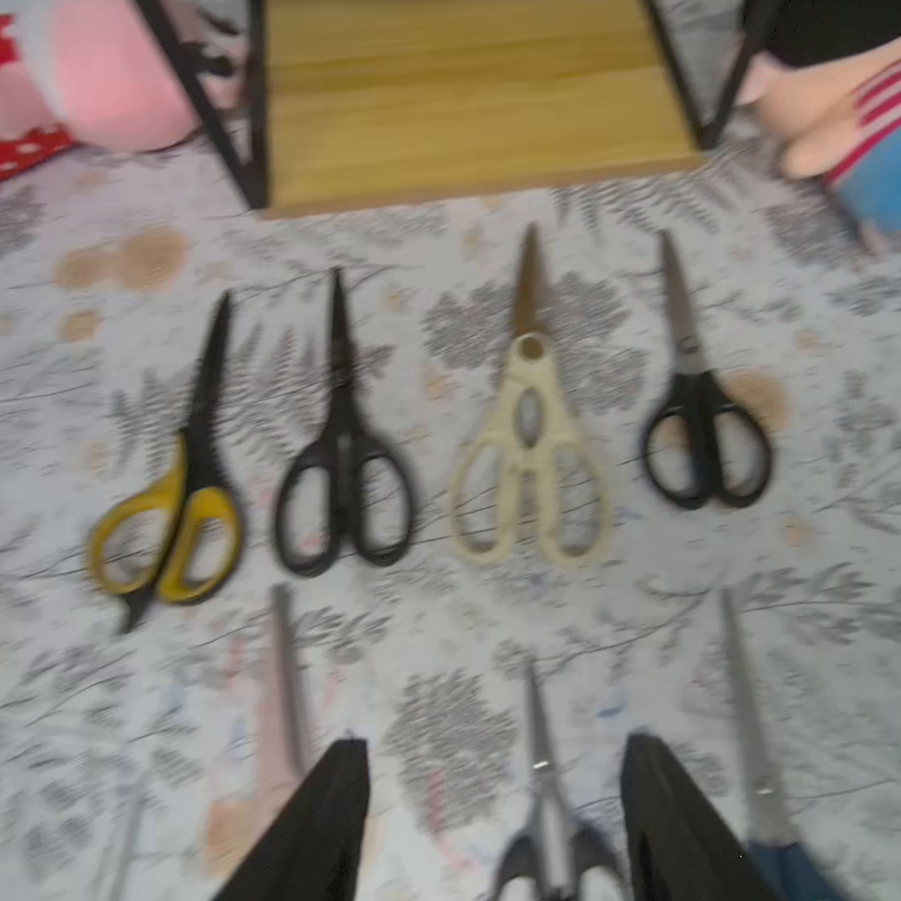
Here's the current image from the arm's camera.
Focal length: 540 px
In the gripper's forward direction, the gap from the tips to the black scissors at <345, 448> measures 0.196 metres.
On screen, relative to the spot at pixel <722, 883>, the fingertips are higher.
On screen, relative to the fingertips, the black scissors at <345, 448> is higher.
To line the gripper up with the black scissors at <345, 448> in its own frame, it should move 0.082 metres to the left and 0.035 metres down.
